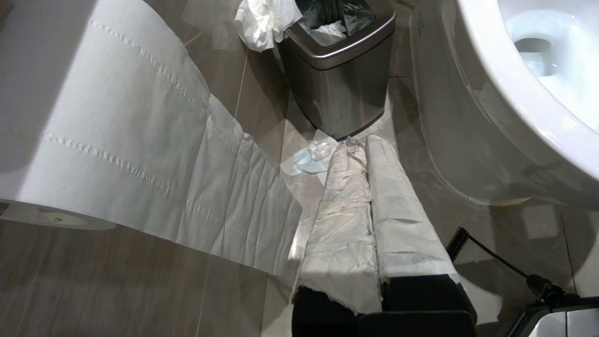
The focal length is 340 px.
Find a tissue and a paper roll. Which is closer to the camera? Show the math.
Tissue: at (269, 13), depth: about 57.2 cm
Paper roll: at (129, 152), depth: about 14.7 cm
Compare the depths: 14.7 < 57.2
Answer: paper roll
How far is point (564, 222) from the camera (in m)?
0.694
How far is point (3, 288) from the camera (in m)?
0.195
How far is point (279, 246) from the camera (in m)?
0.384
